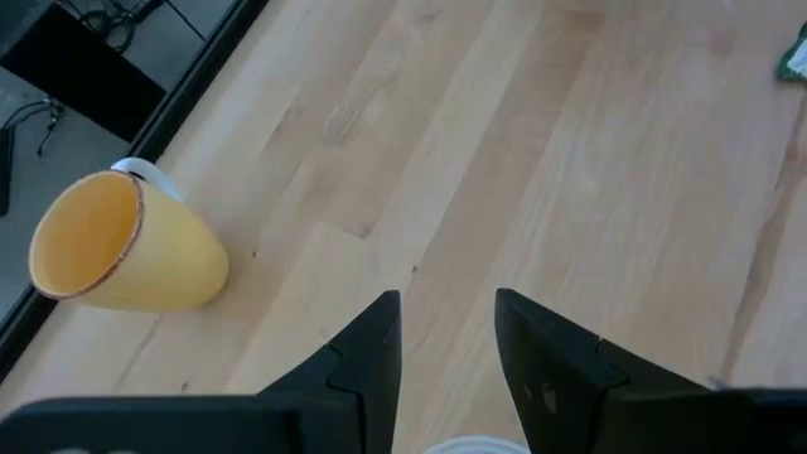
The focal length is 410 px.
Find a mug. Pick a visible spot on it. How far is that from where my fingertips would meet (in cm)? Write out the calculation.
Where the fingertips would meet: pixel (444, 302), depth ≈ 11.0 cm
Mug: pixel (127, 254), depth ≈ 23.7 cm
Ahead = object depth − fingertip depth = 23.7 − 11.0 = 12.7 cm
Right of the fingertips ≈ -17.4 cm
Down from the fingertips ≈ -0.6 cm
Straight-line distance = √(ahead² + right² + down²) = √(12.7² + (-17.4)² + (-0.6)²) = 21.6 cm
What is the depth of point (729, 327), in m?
0.229
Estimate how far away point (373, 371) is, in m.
0.066
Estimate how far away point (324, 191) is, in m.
0.338
